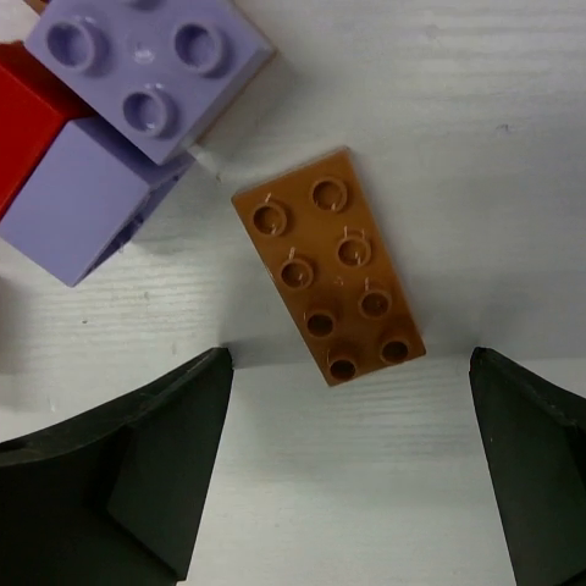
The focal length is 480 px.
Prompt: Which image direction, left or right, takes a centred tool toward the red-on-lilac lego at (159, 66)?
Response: left

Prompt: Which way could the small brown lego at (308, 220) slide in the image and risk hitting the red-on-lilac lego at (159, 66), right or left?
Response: left

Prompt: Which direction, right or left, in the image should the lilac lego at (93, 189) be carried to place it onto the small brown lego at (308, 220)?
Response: right

